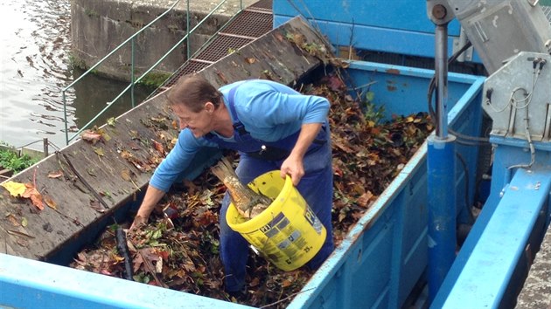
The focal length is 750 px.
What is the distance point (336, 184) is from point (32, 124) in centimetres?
774

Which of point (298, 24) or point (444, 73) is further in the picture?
point (298, 24)

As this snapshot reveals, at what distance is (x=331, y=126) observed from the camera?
628 centimetres

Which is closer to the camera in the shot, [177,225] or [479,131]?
[177,225]

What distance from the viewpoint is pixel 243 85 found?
388 centimetres

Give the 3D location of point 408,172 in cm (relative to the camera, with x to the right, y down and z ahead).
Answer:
(79, 11, 443)

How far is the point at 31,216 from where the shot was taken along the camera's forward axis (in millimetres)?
3855

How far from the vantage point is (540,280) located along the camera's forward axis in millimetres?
2178

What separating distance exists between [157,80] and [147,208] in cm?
860

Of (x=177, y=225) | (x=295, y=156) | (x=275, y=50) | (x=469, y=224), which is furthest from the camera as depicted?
(x=275, y=50)

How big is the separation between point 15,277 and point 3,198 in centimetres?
177

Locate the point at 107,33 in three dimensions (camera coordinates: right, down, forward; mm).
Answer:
(-2908, -2093, 12883)

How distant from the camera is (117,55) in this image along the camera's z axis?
12867 mm

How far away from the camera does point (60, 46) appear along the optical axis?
14664 mm

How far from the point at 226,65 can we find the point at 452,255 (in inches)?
100

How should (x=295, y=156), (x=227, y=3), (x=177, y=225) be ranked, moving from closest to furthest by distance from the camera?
(x=295, y=156), (x=177, y=225), (x=227, y=3)

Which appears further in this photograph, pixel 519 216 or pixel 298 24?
pixel 298 24

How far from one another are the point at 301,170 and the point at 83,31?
34.7 feet

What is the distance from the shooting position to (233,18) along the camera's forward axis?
8.81 metres

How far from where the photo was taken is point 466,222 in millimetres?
5699

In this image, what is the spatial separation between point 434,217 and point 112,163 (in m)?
1.94

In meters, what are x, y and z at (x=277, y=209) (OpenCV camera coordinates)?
(0.01, 0.25, 3.37)

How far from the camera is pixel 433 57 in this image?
264 inches
